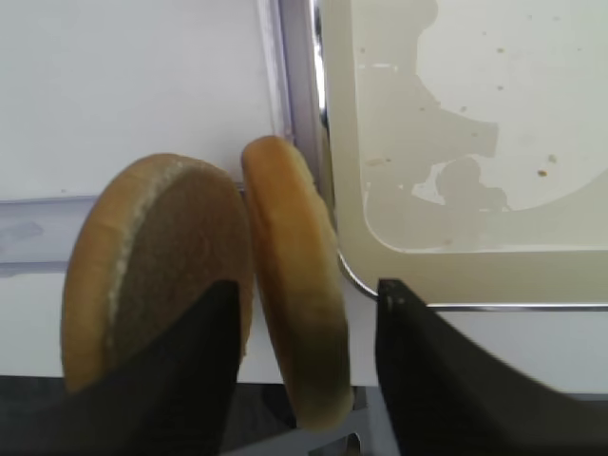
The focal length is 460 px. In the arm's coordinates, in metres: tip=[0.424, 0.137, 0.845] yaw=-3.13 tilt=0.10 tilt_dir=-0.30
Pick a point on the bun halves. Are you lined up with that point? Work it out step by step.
Bun halves: pixel (294, 285)
Where the gripper would land: (309, 313)
Gap right in the picture ≈ -0.002 m
Gap up in the picture ≈ 0.013 m
Picture right, in the arm's axes = (cos(yaw), sin(yaw)) = (cos(-3.13), sin(-3.13)) = (-1.000, -0.012)
Picture up, in the arm's axes = (-sin(yaw), cos(yaw)) = (0.012, -1.000)
Move = gap right · picture right + gap up · picture up = -0.002 · (-1.000, -0.012) + 0.013 · (0.012, -1.000) = (0.002, -0.013) m
New position = tip + move = (0.424, 0.137) + (0.002, -0.013) = (0.426, 0.124) m
Distance to move = √(0.002² + (-0.013)²) = 0.013 m
Lined up (within 0.02 m)? 0.013 < 0.02, so yes
